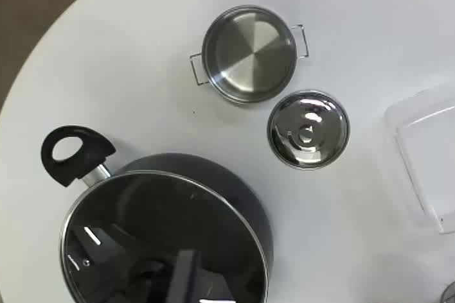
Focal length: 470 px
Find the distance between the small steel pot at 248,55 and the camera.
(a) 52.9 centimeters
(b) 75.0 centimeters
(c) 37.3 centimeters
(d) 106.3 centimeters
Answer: (a) 52.9 centimeters
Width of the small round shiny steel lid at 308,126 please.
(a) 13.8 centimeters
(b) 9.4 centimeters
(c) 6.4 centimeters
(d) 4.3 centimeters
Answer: (b) 9.4 centimeters
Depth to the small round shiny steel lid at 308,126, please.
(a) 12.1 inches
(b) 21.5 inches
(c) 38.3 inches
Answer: (b) 21.5 inches
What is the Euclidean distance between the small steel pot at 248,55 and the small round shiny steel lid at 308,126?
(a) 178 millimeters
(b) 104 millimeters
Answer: (b) 104 millimeters
